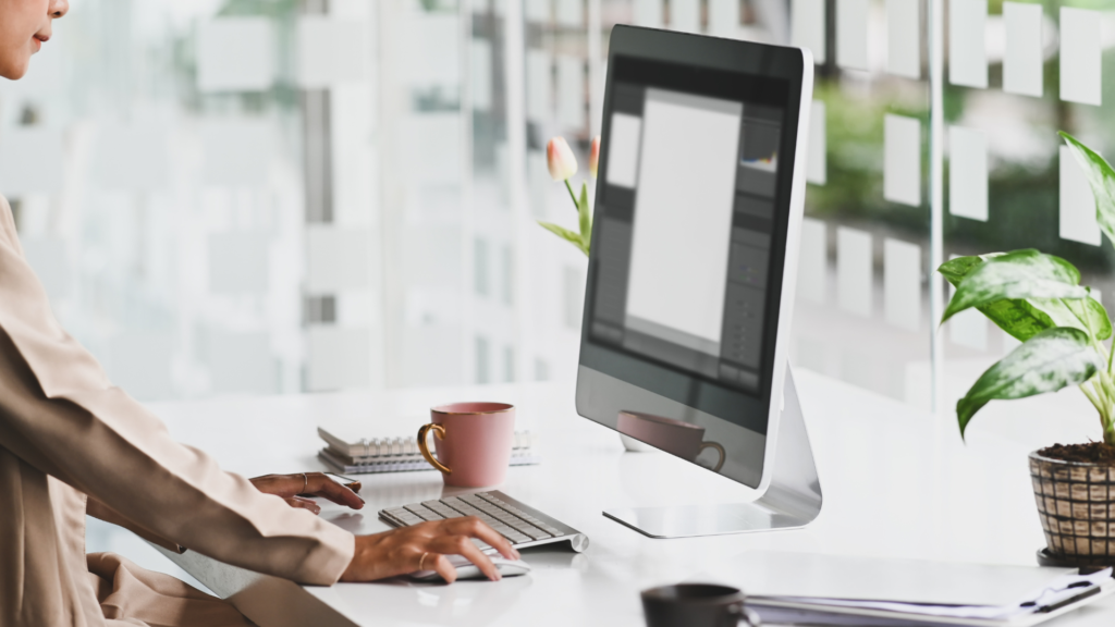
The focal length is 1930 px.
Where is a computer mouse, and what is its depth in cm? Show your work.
Location: (474, 569)
Opposite edges: (411, 574), (529, 565)
Apparent size = √((529 − 411)² + (574 − 565)²) = 118 px
Actual size ≈ 10.8 cm
Depth = focal length × actual size / apparent size = 1930 × 10.8 / 118 = 176.6 cm
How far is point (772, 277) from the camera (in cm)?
179.6
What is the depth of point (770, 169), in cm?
181.0
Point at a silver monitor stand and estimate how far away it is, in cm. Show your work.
Location: (756, 514)
Opposite edges: (651, 537), (811, 460)
Apparent size = √((811 − 651)² + (537 − 460)²) = 178 px
Actual size ≈ 17.7 cm
Depth = focal length × actual size / apparent size = 1930 × 17.7 / 178 = 191.9 cm
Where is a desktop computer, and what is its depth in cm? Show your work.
Location: (688, 284)
Opposite edges: (657, 535), (724, 39)
Apparent size = √((724 − 657)² + (535 − 39)²) = 501 px
Actual size ≈ 49.6 cm
Depth = focal length × actual size / apparent size = 1930 × 49.6 / 501 = 191.1 cm
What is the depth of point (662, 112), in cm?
198.6
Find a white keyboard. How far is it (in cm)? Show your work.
Location: (495, 517)
Opposite edges: (381, 509), (587, 537)
Apparent size = √((587 − 381)² + (537 − 509)²) = 208 px
Actual size ≈ 20.3 cm
Depth = focal length × actual size / apparent size = 1930 × 20.3 / 208 = 188.4 cm
